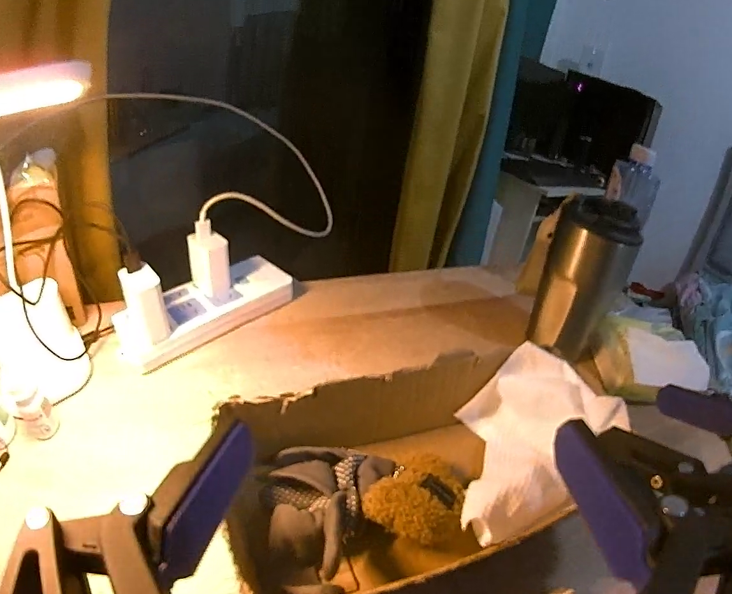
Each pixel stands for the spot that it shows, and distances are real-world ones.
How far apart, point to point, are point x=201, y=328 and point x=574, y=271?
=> 34.9 cm
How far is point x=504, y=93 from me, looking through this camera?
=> 85.6 cm
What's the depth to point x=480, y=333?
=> 41.1 cm
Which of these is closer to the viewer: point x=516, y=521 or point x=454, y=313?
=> point x=516, y=521
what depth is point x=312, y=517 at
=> 19.4 cm
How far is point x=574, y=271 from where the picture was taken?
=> 32.3 cm
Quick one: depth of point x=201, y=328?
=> 34.2 cm
